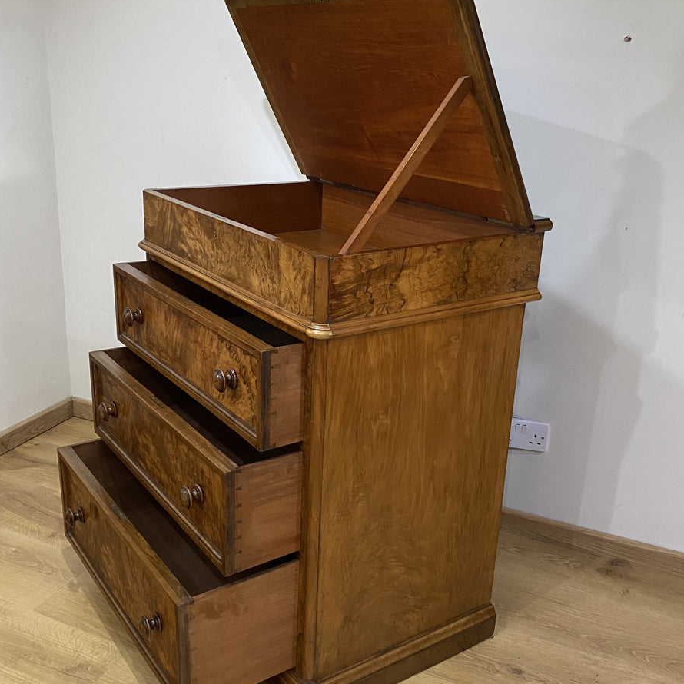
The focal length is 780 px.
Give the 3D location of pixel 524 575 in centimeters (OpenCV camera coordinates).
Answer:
(39, 50, 168)

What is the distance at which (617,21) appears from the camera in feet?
4.79

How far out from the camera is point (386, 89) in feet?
4.24

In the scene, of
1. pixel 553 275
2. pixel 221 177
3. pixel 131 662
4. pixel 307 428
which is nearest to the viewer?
pixel 307 428

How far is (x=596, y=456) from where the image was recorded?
171 centimetres

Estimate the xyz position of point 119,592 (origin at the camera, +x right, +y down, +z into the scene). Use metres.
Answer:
(-0.39, 0.44, 1.36)

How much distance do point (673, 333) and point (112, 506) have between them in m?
1.13

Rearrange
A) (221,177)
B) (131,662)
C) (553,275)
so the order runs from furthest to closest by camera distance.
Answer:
(221,177) → (553,275) → (131,662)

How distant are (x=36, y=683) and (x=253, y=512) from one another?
56cm

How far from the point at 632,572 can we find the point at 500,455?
0.56 m

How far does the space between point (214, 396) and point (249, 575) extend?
28 centimetres

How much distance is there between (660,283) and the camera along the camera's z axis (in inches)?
61.2

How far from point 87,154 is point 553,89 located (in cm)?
123

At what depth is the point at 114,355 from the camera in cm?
153

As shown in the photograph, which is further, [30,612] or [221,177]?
[221,177]

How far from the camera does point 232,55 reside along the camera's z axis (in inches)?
72.1

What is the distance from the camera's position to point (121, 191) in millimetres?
2085

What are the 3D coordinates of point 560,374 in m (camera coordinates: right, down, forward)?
(0.48, 0.07, 1.70)

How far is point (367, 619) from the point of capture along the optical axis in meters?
1.30

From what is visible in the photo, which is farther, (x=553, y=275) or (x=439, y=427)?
(x=553, y=275)

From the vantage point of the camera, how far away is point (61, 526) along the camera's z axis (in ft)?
5.87

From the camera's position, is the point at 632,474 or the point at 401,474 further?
the point at 632,474

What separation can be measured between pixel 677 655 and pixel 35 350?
1.75 meters
